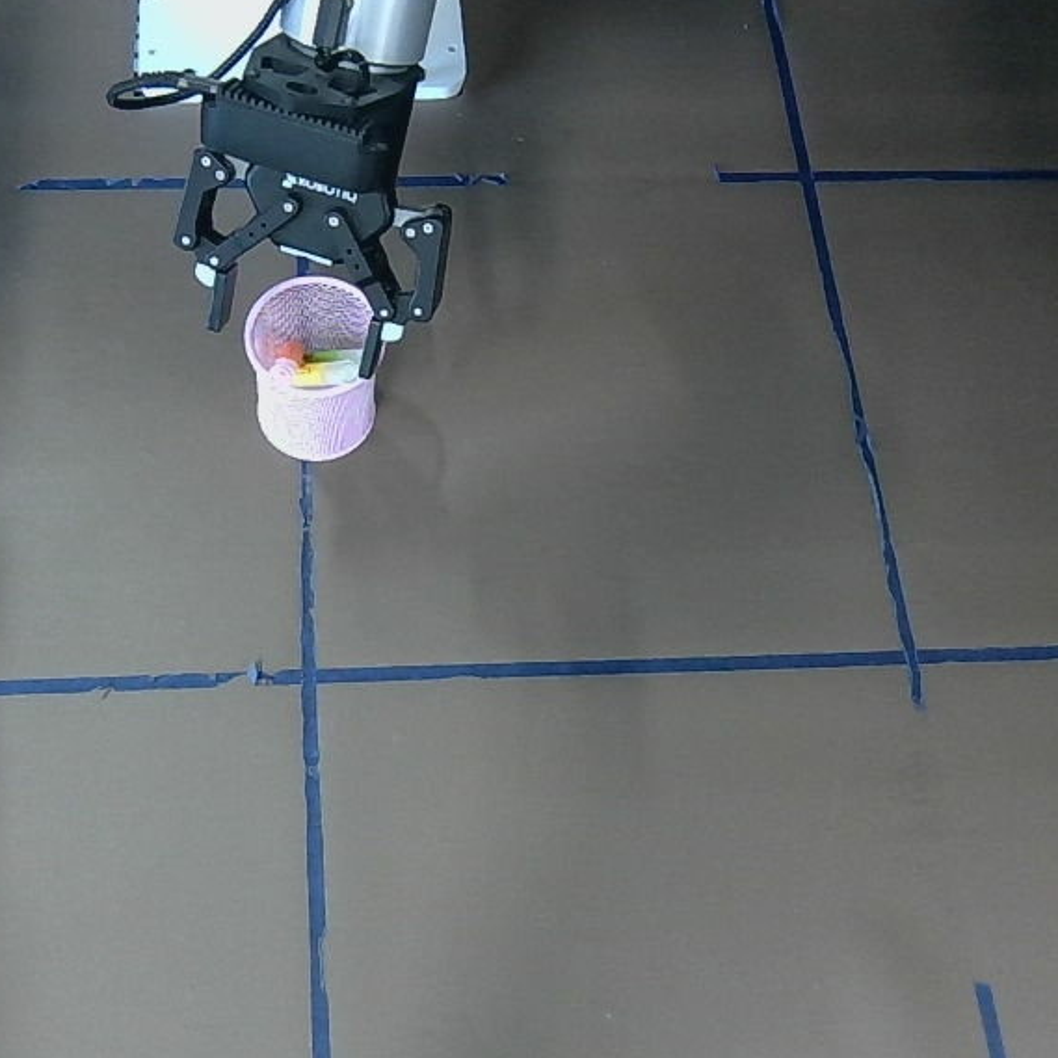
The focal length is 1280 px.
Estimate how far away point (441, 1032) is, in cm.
75.0
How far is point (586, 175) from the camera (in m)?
1.01
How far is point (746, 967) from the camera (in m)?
0.78
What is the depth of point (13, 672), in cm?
83.0
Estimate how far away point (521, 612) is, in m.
0.86
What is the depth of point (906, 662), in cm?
85.2
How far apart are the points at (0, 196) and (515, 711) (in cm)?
55.0
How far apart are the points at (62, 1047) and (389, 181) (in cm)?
52.1
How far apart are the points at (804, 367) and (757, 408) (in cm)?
5.8
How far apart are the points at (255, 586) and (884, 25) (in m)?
0.73
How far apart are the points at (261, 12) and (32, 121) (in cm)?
20.5
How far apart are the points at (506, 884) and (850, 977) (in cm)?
21.3
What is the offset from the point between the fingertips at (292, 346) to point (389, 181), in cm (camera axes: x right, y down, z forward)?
5.7, -7.7, -7.3
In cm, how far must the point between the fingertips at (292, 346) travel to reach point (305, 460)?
16.0
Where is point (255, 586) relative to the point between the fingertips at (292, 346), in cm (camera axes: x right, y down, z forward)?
-3.4, 14.5, 11.2
